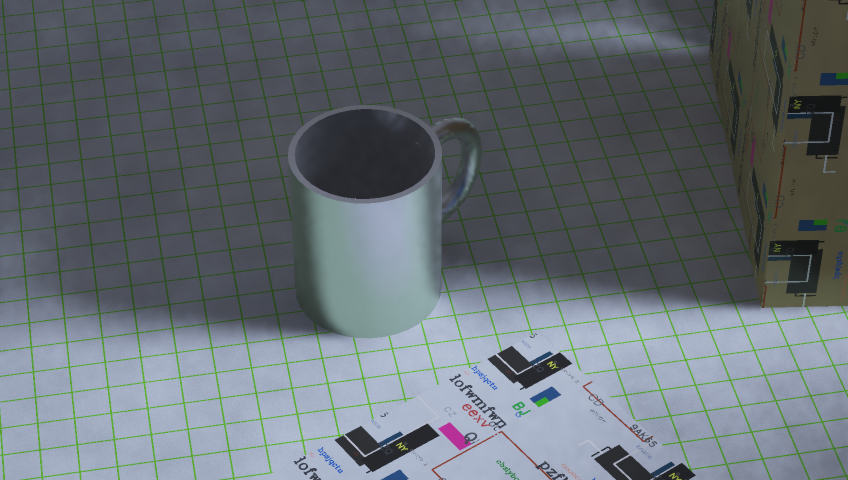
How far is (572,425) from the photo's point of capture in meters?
0.97

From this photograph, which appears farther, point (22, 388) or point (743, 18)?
point (743, 18)

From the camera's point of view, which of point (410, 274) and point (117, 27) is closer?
point (410, 274)

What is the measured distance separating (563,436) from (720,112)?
0.24m

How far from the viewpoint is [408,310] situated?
1.01 meters

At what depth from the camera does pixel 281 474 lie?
3.119 feet

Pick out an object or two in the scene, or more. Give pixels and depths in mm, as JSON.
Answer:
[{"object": "mug", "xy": [374, 240], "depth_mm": 973}]

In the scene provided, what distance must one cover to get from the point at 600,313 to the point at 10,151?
0.31 metres

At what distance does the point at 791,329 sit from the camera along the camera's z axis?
101.6 cm

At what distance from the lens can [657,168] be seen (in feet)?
3.61

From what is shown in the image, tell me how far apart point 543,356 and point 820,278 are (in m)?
0.13

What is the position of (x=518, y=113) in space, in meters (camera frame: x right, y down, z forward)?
(0.048, -0.064, 1.134)

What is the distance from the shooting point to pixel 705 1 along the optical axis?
3.954 ft

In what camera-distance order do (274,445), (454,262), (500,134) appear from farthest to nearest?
(500,134), (454,262), (274,445)

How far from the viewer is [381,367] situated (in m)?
1.00

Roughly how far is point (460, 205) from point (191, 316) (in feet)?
0.45

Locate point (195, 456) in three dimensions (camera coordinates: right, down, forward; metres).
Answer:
(-0.098, 0.093, 0.959)

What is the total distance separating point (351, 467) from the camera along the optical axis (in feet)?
3.13
